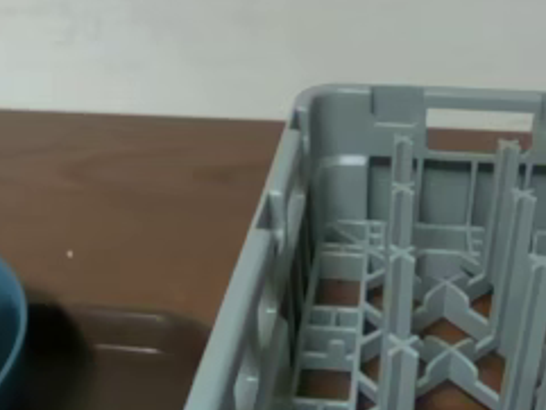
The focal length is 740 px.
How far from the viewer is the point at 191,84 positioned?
618 millimetres

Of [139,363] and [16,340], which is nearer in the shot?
[16,340]

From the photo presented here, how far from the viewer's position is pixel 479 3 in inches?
21.50

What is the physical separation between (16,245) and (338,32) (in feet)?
0.934

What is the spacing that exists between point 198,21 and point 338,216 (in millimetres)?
242

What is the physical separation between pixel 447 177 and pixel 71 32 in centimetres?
35.1

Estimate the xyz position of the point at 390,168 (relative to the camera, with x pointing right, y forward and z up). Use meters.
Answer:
(0.068, 0.417, 0.020)

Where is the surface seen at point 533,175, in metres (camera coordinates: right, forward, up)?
(0.145, 0.399, 0.016)

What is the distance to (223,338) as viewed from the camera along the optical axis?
22.4cm

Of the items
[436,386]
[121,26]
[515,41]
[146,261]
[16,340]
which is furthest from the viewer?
[121,26]

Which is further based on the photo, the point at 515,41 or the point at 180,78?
the point at 180,78

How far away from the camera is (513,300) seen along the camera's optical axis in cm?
34.7

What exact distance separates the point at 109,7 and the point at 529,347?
443mm

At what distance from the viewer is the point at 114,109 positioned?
2.106 ft

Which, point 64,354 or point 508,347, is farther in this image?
point 64,354

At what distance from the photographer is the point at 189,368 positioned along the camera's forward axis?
35.7 centimetres

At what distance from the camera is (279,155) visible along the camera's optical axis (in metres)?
0.335

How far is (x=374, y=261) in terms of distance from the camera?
0.413 metres

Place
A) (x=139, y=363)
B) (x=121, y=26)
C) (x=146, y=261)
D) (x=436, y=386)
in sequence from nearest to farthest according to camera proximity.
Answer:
(x=436, y=386), (x=139, y=363), (x=146, y=261), (x=121, y=26)

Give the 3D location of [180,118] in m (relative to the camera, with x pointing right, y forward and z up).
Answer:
(-0.077, 0.633, 0.072)

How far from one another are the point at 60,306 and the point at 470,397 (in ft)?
0.703

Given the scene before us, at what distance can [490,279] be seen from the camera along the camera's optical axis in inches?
15.42

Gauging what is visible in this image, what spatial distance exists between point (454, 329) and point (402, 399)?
0.456ft
